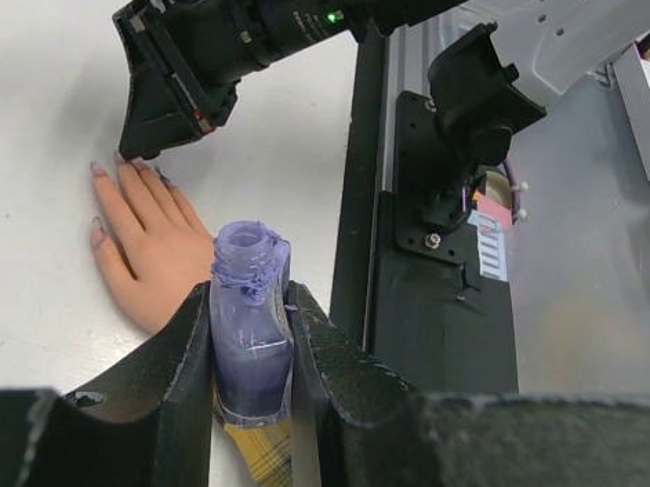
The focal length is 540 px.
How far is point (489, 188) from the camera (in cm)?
54.5
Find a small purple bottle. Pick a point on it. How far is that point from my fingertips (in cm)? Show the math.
Where the fingertips would meet: at (252, 295), depth ≈ 14.9 cm
Small purple bottle: at (253, 348), depth ≈ 11.6 cm
Ahead = object depth - fingertip depth = 11.6 - 14.9 = -3.3 cm
Right of the fingertips ≈ 0.0 cm
Down from the fingertips ≈ 0.8 cm
Total distance = sqrt(ahead^2 + right^2 + down^2) = sqrt((-3.3)^2 + 0.0^2 + 0.8^2) = 3.4 cm
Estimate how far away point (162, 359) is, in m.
0.093
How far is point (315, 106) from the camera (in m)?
0.540
